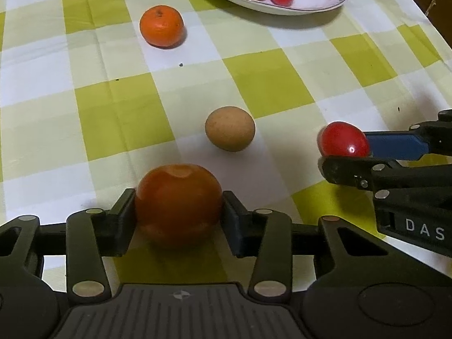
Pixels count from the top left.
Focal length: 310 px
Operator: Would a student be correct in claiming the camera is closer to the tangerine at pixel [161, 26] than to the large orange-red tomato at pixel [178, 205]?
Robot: No
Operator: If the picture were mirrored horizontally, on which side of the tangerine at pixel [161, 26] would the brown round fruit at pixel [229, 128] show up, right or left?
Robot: Left
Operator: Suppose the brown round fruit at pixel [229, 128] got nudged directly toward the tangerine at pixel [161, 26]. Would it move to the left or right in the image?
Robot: Left
